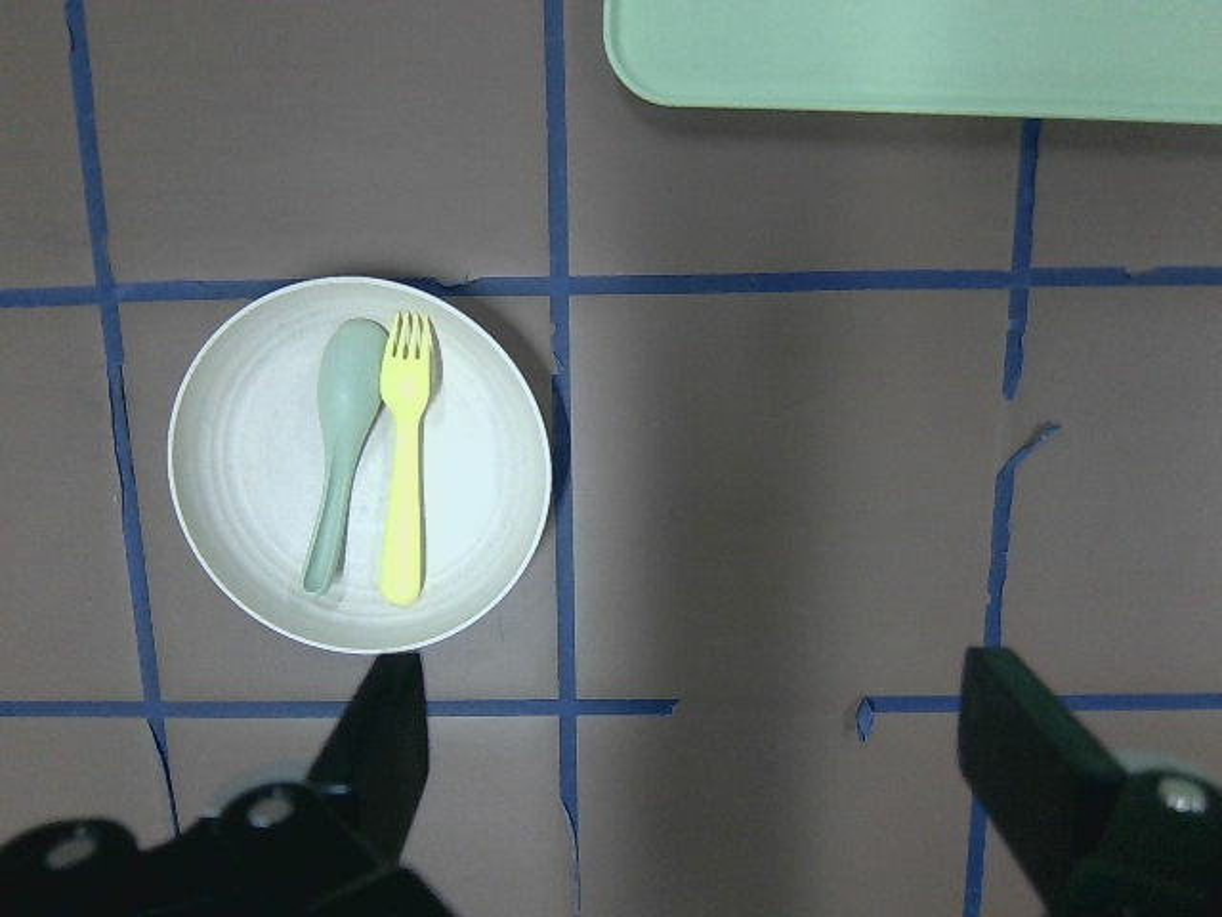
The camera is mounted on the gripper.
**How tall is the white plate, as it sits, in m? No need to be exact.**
0.02

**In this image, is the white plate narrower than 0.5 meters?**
yes

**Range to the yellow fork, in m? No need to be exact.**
0.46

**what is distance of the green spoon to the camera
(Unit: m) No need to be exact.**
0.46

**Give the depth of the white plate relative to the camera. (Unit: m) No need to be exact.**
0.49

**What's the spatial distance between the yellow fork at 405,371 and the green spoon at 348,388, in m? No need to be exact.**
0.03

